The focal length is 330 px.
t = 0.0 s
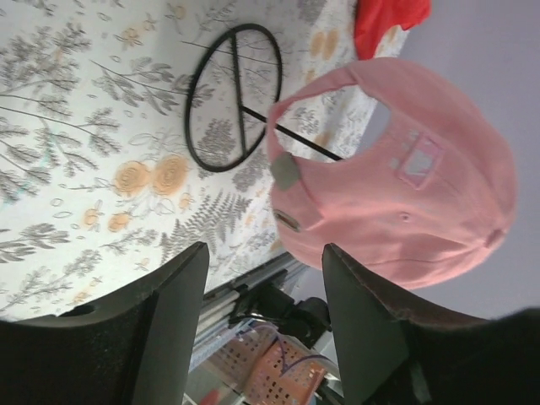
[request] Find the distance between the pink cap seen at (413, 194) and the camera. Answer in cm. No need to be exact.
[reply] ~18 centimeters
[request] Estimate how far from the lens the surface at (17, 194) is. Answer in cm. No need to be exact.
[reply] ~19 centimeters
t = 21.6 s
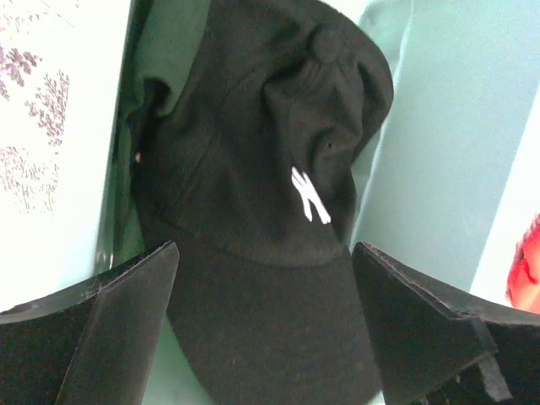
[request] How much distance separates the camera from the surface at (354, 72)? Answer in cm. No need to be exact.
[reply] ~18 centimeters
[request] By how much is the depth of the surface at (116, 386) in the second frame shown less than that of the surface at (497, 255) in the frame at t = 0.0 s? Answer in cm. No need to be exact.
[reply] 62 centimeters
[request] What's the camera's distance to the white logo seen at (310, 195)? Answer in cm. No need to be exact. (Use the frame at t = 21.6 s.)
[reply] ~18 centimeters
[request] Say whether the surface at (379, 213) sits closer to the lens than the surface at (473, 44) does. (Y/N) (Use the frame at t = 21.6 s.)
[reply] N
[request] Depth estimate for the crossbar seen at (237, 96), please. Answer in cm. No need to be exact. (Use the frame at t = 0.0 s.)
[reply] ~32 centimeters
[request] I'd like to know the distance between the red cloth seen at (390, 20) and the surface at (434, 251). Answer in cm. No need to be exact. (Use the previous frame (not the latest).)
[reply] ~48 centimeters
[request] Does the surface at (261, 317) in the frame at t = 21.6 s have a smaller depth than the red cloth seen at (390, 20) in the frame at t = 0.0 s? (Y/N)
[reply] Y
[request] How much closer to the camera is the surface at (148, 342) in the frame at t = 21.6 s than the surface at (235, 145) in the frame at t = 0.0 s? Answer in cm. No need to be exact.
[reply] 24 centimeters
